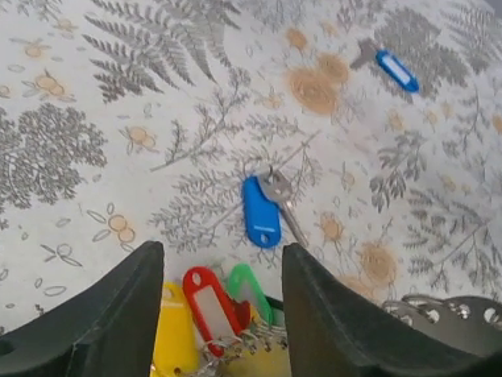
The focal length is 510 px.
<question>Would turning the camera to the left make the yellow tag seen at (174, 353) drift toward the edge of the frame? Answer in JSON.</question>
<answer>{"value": "no"}</answer>
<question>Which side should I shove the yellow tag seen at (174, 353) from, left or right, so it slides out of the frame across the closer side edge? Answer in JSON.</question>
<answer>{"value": "right"}</answer>
